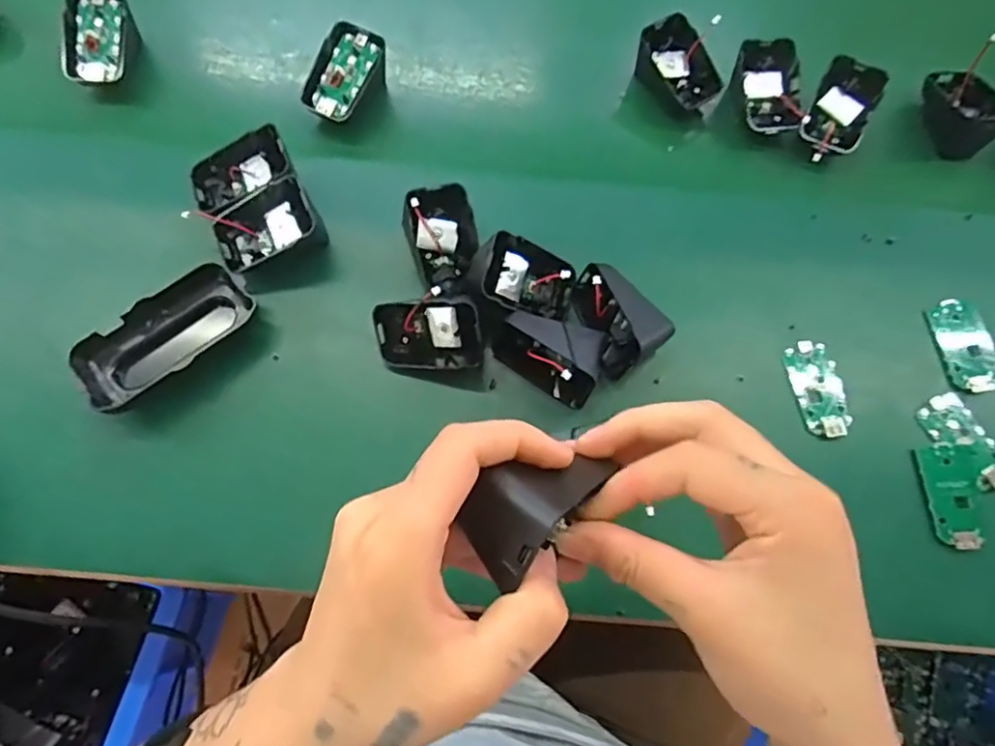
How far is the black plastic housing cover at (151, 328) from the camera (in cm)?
39.6
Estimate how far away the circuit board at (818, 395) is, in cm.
39.9
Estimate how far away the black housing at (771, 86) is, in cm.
46.7
